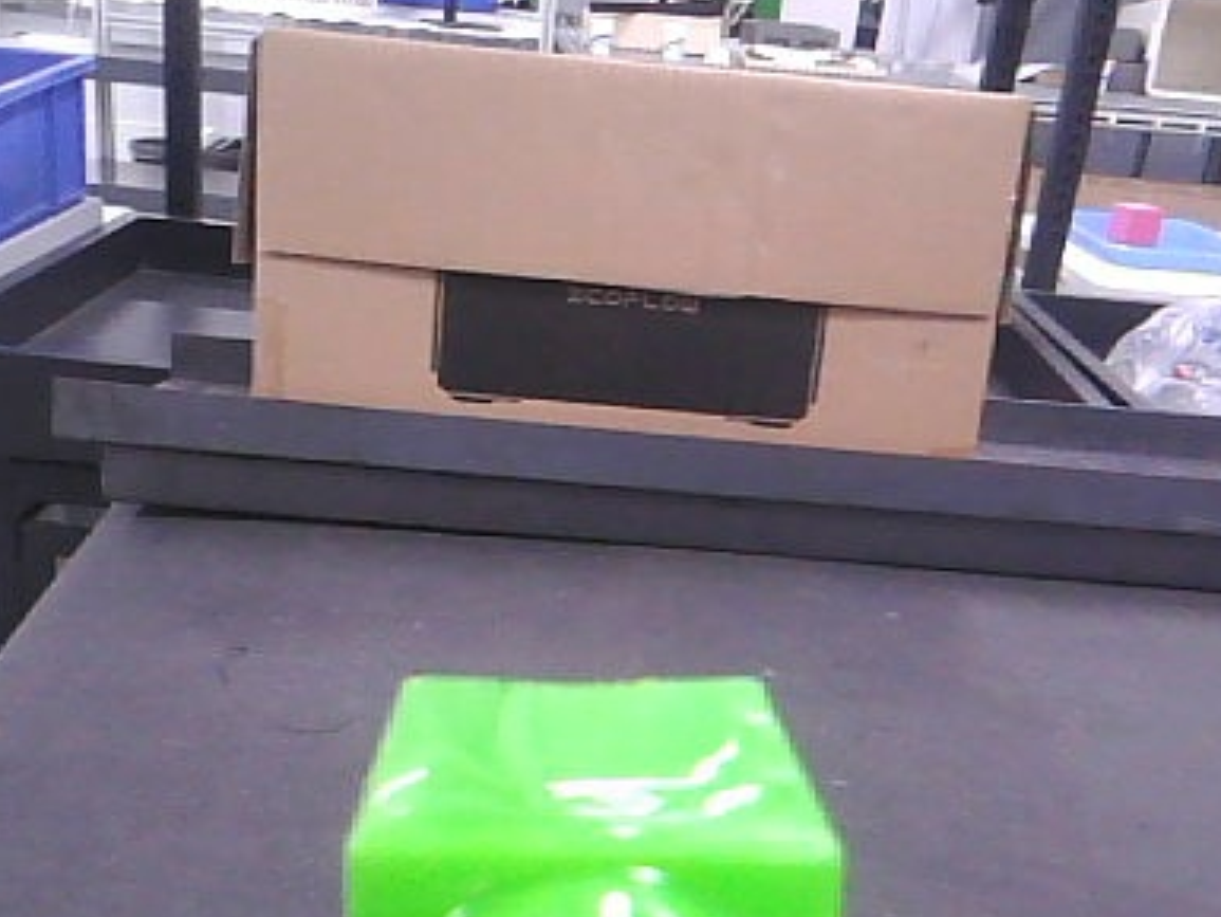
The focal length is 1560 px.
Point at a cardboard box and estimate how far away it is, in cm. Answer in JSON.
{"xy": [505, 236], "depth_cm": 94.4}
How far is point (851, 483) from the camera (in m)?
0.976
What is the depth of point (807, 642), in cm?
89.6
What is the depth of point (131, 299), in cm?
169.1
